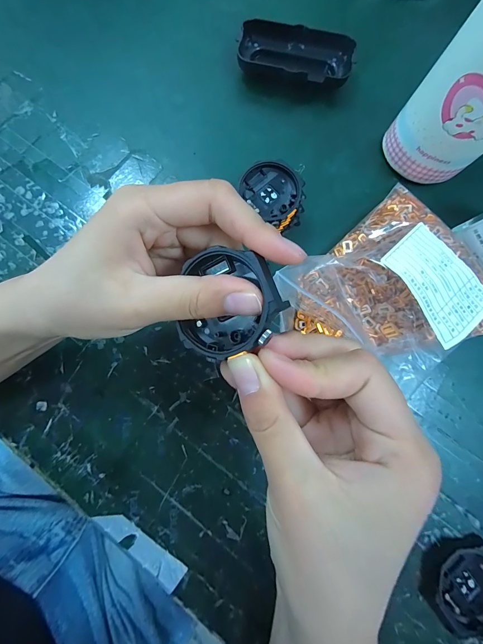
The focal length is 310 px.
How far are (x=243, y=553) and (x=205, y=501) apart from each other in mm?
41

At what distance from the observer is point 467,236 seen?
25.5 cm

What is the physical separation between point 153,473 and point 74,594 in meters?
0.252

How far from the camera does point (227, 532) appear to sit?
0.827ft

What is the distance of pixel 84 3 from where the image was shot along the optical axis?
26.7 centimetres

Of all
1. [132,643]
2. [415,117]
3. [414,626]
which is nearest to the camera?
[415,117]

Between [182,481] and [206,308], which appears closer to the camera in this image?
[206,308]

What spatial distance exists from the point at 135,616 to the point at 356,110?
23.27 inches

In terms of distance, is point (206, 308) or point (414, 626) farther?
point (414, 626)

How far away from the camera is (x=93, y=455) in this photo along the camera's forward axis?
0.818 ft

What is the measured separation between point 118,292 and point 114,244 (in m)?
0.021

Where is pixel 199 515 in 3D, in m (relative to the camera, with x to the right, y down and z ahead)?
(-0.032, 0.130, 0.252)

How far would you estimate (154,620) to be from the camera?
419mm

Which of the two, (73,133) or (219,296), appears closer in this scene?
(219,296)

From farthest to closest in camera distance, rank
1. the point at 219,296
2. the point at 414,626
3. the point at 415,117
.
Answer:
the point at 414,626 > the point at 415,117 > the point at 219,296

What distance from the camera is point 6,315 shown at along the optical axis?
5.77 inches

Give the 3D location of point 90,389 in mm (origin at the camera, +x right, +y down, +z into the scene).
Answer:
(-117, 46, 251)

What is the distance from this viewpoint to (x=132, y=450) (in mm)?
251

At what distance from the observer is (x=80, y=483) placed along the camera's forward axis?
0.247 metres

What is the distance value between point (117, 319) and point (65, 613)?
15.52 inches

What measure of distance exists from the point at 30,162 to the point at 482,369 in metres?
0.428

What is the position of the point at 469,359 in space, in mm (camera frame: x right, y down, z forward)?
(183, 24, 270)

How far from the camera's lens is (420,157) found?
242 millimetres
